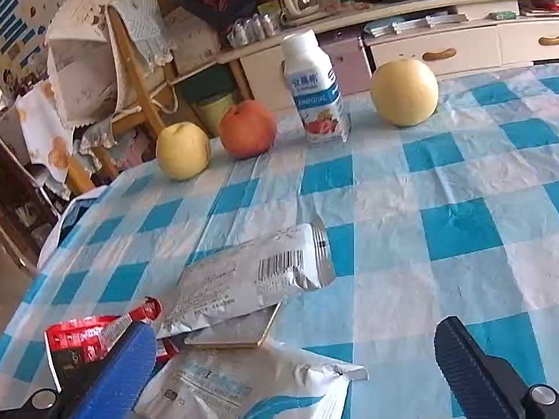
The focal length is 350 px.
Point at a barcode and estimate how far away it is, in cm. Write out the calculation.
Pixel: (274, 266)
Edges: (258, 271), (303, 257)
Span in pixels = sqrt((303 - 258)**2 + (271 - 257)**2) = 47 px
Actual span ~ 3.1 cm
Distance from the camera = focal length * actual span / span in pixels = 350 * 3.1 / 47 = 23.1 cm
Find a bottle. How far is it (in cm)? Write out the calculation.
Pixel: (307, 64)
Edges: (293, 96), (336, 81)
Span in pixels = sqrt((336 - 293)**2 + (96 - 81)**2) = 46 px
Actual span ~ 5.1 cm
Distance from the camera = focal length * actual span / span in pixels = 350 * 5.1 / 46 = 38.8 cm
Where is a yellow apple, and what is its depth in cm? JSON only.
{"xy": [182, 147], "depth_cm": 44.4}
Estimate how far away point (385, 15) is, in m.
1.210
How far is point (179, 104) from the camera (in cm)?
168.1
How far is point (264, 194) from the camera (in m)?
0.377
